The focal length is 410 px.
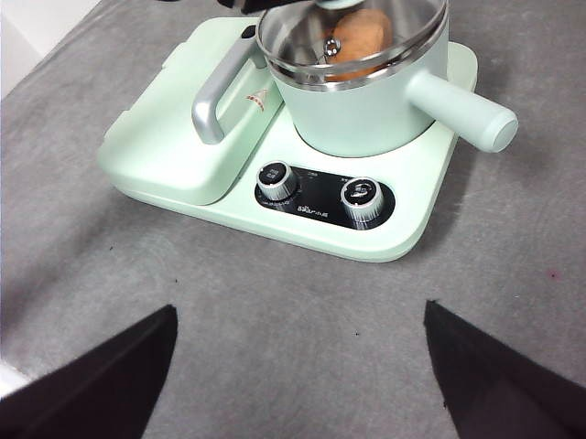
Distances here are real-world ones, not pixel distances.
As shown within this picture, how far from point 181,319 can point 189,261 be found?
65 mm

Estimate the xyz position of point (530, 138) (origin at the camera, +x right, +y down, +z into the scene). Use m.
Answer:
(0.223, -0.077, 0.402)

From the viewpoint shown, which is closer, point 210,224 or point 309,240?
point 309,240

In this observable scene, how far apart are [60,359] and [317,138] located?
341 millimetres

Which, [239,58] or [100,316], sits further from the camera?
[100,316]

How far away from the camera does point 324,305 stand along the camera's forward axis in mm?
371

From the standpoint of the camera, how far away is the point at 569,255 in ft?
1.093

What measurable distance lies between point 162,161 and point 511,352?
1.229 ft

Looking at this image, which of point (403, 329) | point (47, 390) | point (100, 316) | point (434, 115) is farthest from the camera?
point (100, 316)

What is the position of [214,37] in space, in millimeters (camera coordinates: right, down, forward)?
(-104, -220, 504)

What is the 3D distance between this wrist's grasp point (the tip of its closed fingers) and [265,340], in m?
0.261

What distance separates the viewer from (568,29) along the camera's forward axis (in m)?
0.464

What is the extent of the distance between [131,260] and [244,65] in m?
0.248

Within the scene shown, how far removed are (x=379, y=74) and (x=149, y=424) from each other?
1.135 feet

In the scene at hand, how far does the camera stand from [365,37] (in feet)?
1.127

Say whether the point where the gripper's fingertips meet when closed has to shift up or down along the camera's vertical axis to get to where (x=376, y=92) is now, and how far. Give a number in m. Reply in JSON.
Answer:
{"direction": "up", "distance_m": 0.126}

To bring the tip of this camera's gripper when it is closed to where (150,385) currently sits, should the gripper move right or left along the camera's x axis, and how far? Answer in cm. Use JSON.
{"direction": "left", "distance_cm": 3.9}

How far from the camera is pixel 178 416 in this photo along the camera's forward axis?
355 mm

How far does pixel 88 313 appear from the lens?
0.445 m

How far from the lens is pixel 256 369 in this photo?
1.171ft

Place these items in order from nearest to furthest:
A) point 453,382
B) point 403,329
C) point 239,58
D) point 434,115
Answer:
point 453,382 → point 434,115 → point 403,329 → point 239,58

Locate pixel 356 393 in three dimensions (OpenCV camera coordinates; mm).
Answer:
(44, 137, 323)

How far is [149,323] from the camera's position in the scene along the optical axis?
0.107 metres

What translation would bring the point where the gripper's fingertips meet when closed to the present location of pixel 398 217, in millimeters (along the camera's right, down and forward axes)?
(79, -30, 211)

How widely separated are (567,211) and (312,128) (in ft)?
0.752

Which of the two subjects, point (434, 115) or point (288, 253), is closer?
point (434, 115)

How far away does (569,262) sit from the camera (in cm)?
33.0
